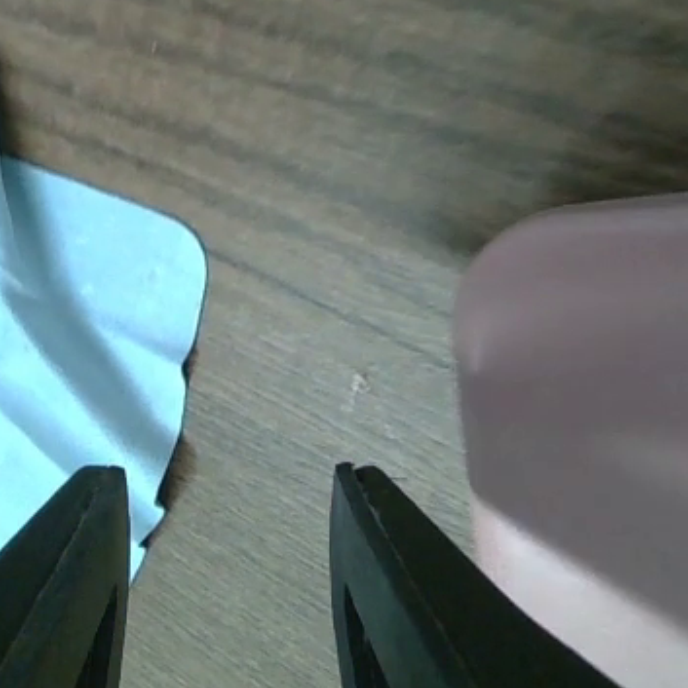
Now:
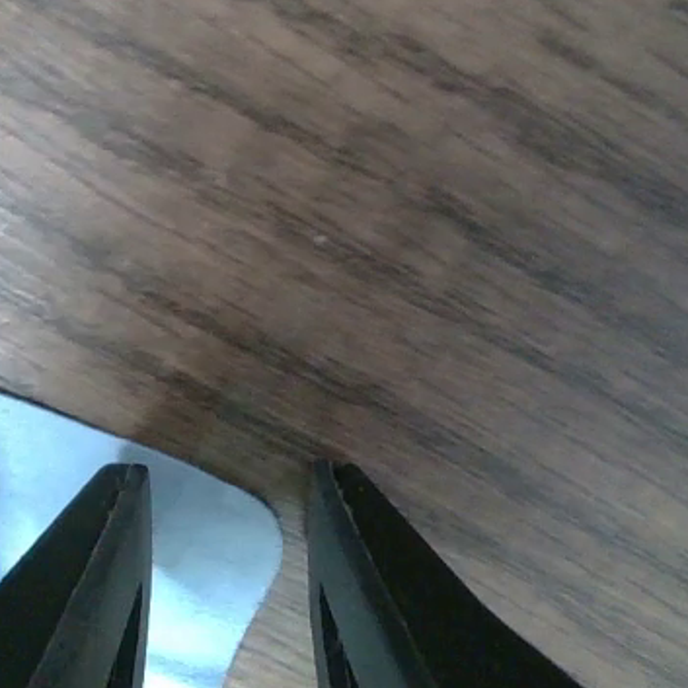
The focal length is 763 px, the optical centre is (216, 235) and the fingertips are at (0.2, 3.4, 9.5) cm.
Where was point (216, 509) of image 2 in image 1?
[151, 227]
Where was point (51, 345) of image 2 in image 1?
[60, 144]
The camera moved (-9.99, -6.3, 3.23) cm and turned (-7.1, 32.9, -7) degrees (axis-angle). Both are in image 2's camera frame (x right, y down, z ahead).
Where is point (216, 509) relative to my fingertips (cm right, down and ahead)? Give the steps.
Match in image 1: (151, 227)
Lens distortion: small
With the camera's turn undone = (151, 227) rotated by (7.1, -32.9, 7) degrees = (-369, 72)
Shift in x = -369 - 216 = -585 px
Pixels from centre = -369 - 216 = -585 px
Depth = (focal length * move right - pixels from centre * move ahead) / shift = (763 * (-9.99) - (-585) * 3.23) / (-585) = (-7622.37 - (-1889.55)) / (-585) = -5732.82 / (-585) = 9.8 cm
Right of the camera = (x - centre x) * depth / focal length = (216 - 216) * 9.8 / 763 = 0.0 cm
Down from the camera = (y - centre y) * depth / focal length = (509 - 235) * 9.8 / 763 = 3.5 cm
Offset = (right, down, depth) - fingertips = (0.0, 3.5, 9.8) - (0.2, 3.4, 9.5) = (-0.2, 0.1, 0.3) cm
Is that point where the fingertips would close? yes
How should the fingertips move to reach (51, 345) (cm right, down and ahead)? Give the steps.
Match in image 1: (60, 144)
Lens distortion: small
With the camera's turn undone = (60, 144) rotated by (7.1, -32.9, 7) degrees = (-520, -71)
Shift in x = -520 - 51 = -571 px
Pixels from centre = -520 - 216 = -736 px
Depth = (focal length * move right - pixels from centre * move ahead) / shift = (763 * (-9.99) - (-736) * 3.23) / (-571) = (-7622.37 - (-2377.28)) / (-571) = -5245.09 / (-571) = 9.2 cm
Right of the camera = (x - centre x) * depth / focal length = (51 - 216) * 9.2 / 763 = -2.0 cm
Down from the camera = (y - centre y) * depth / focal length = (345 - 235) * 9.2 / 763 = 1.3 cm
Offset = (right, down, depth) - fingertips = (-2.0, 1.3, 9.2) - (0.2, 3.4, 9.5) = (-2.2, -2.1, -0.3) cm
Is that point where the fingertips would close? no
